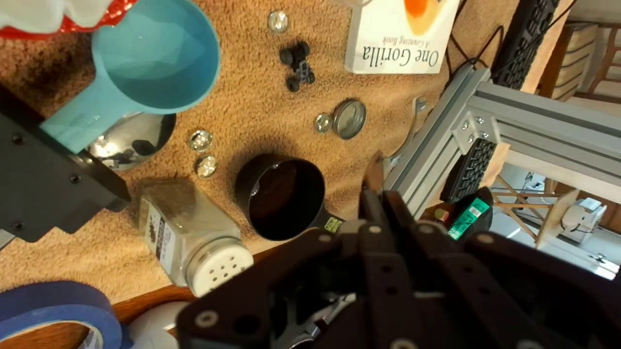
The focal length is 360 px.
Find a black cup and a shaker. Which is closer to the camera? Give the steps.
Black cup: at (286, 198), depth ≈ 37.3 cm
Shaker: at (194, 237), depth ≈ 21.6 cm
Compare the depths: 21.6 < 37.3
Closer: shaker
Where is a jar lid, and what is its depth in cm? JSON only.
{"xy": [350, 119], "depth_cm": 38.3}
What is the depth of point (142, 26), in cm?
22.1
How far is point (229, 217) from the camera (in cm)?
24.6
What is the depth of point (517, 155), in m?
2.525
